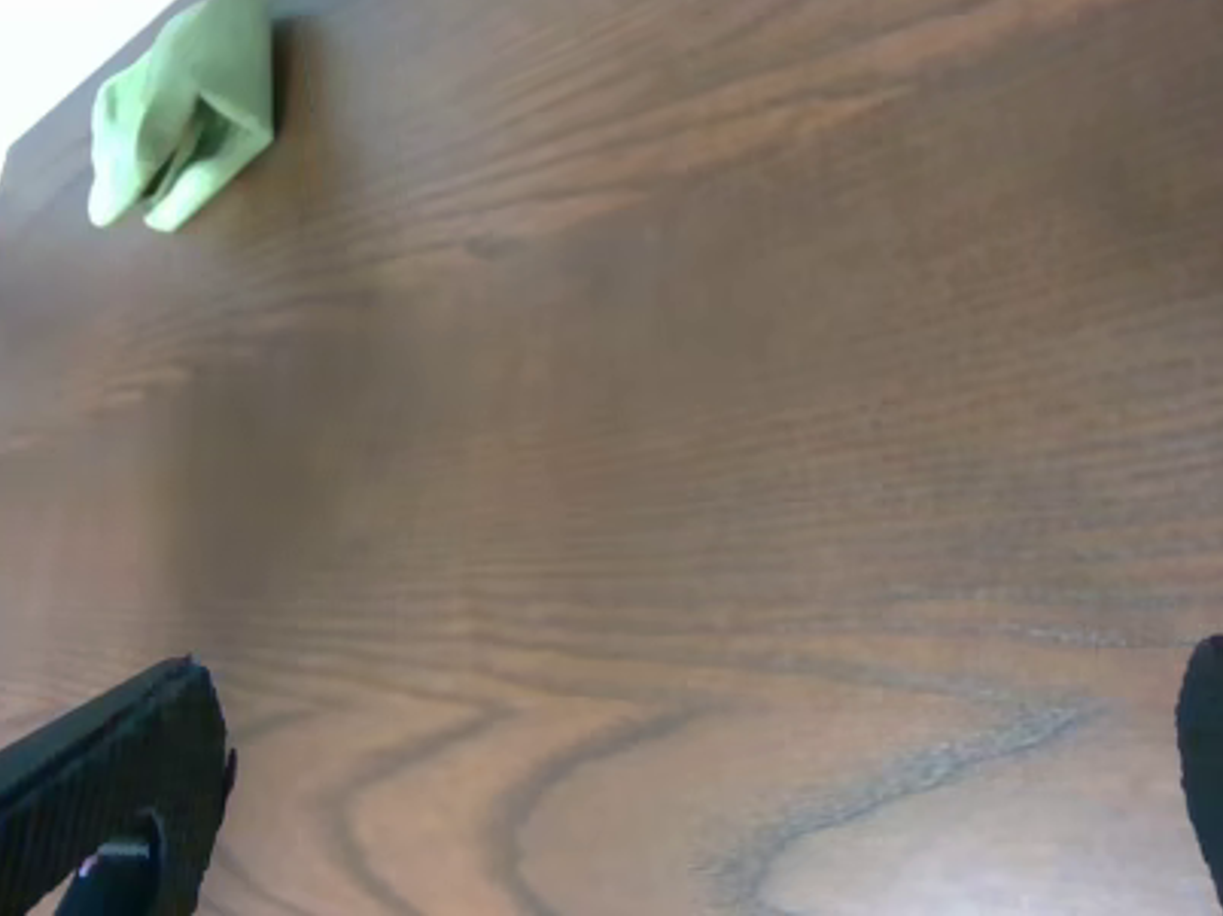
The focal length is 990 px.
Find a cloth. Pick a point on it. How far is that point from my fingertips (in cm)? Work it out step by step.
Where the fingertips would meet: pixel (676, 727), depth ≈ 9.5 cm
Cloth: pixel (184, 111), depth ≈ 55.2 cm
Ahead = object depth − fingertip depth = 55.2 − 9.5 = 45.7 cm
Right of the fingertips ≈ -27.8 cm
Down from the fingertips ≈ -17.7 cm
Distance = √(ahead² + right² + down²) = √(45.7² + (-27.8)² + (-17.7)²) = 56.3 cm
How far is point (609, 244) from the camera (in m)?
0.365
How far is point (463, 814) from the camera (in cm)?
33.4
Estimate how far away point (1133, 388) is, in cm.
23.4
